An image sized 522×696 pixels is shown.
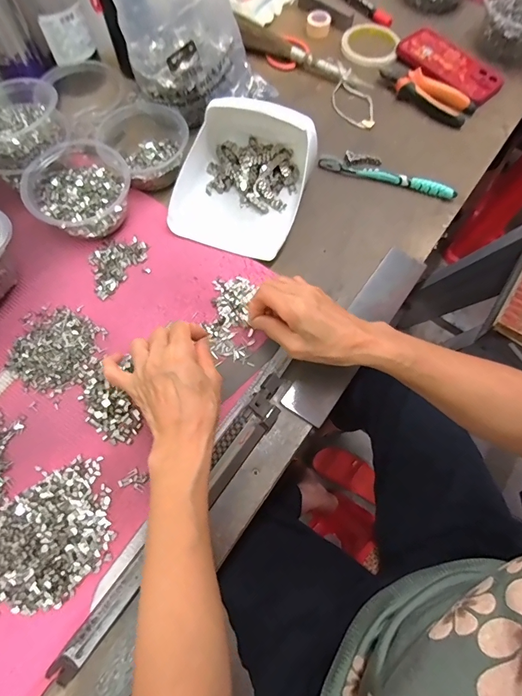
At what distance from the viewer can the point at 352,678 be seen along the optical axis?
0.387m

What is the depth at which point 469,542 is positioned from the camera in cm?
49.1

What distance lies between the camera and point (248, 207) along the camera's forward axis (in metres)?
0.502

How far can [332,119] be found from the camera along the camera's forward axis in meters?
0.592

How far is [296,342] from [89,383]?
0.221 metres

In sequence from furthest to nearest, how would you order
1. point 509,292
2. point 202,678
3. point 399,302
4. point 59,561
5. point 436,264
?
point 436,264 > point 509,292 > point 399,302 > point 59,561 > point 202,678

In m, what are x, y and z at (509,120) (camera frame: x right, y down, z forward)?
(0.375, -0.344, 0.583)

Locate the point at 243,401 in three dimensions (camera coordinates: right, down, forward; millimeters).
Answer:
(-19, 56, 405)

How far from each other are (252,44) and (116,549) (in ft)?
2.386

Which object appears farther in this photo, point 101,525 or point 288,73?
point 288,73

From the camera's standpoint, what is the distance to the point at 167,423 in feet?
1.051

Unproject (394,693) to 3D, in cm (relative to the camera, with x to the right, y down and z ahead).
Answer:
(9.1, 23.5, 26.2)

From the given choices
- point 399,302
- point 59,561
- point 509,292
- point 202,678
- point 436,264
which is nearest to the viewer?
point 202,678

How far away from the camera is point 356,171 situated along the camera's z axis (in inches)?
20.84

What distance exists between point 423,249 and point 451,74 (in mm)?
341

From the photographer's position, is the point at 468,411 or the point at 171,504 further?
the point at 468,411

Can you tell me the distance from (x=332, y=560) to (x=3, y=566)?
0.404m

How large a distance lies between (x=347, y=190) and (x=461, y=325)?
0.690 metres

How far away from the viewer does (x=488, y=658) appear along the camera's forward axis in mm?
260

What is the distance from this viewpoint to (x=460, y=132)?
572mm

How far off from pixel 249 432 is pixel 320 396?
0.285 ft

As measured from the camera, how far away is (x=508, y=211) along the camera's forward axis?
3.756 ft

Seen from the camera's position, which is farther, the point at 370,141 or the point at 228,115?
the point at 370,141
